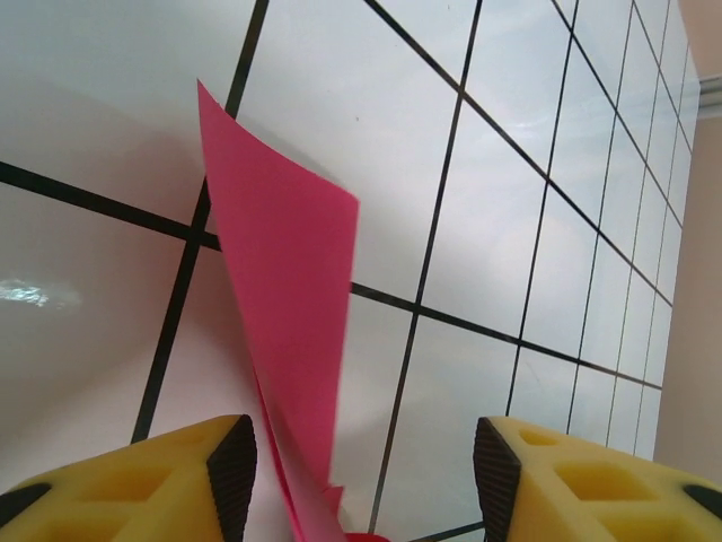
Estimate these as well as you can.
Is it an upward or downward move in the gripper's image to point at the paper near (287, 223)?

Up.

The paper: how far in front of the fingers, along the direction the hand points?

6.0 cm.

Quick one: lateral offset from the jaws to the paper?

Left 2.4 cm.

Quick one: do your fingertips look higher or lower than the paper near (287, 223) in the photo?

Lower.

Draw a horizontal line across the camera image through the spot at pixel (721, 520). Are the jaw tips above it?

Yes.

